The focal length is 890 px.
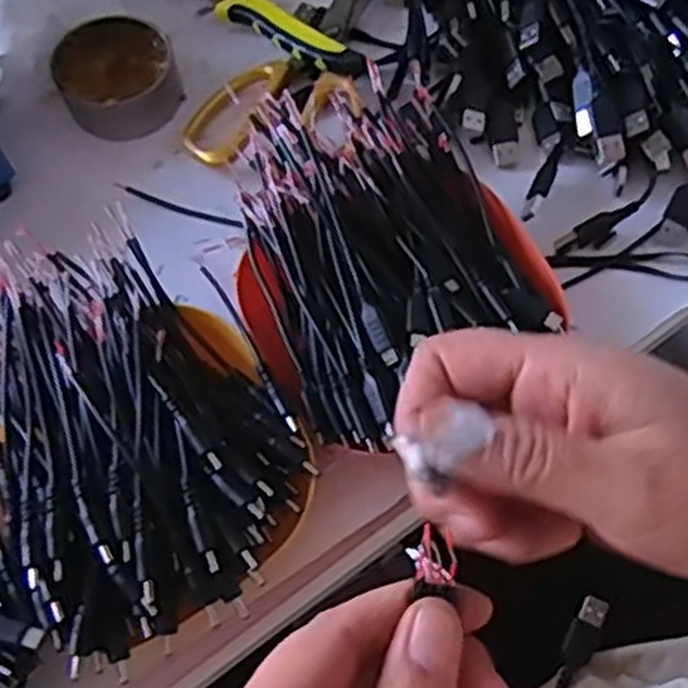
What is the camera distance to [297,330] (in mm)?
410

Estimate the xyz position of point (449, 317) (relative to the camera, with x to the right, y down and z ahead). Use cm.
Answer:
(4.6, -1.2, 39.0)

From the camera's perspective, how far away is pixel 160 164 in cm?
50.5

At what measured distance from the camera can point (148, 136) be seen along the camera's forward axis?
518 mm

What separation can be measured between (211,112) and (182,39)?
75 millimetres

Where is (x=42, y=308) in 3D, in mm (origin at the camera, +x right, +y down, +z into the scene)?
(-129, -15, 399)

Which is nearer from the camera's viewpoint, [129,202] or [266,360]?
[266,360]

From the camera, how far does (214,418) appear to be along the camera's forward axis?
381mm

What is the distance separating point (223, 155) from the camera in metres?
0.496

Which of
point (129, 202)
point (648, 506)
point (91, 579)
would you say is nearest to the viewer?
point (648, 506)

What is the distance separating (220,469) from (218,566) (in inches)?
1.51

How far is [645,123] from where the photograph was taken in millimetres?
454

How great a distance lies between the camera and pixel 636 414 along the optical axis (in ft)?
0.789

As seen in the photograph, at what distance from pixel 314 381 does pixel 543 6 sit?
0.249 meters

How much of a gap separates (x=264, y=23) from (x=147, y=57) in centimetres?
7.0

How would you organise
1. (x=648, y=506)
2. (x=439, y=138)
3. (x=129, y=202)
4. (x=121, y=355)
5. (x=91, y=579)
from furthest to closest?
(x=129, y=202)
(x=439, y=138)
(x=121, y=355)
(x=91, y=579)
(x=648, y=506)

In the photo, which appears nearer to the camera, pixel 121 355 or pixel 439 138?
pixel 121 355

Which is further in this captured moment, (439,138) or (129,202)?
(129,202)

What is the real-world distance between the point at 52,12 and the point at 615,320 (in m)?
0.339

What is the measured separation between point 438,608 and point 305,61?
0.366 m

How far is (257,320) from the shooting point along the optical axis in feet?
1.366

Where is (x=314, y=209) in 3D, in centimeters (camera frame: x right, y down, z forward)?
(-1.3, -6.1, 41.8)

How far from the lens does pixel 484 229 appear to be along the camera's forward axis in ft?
1.392
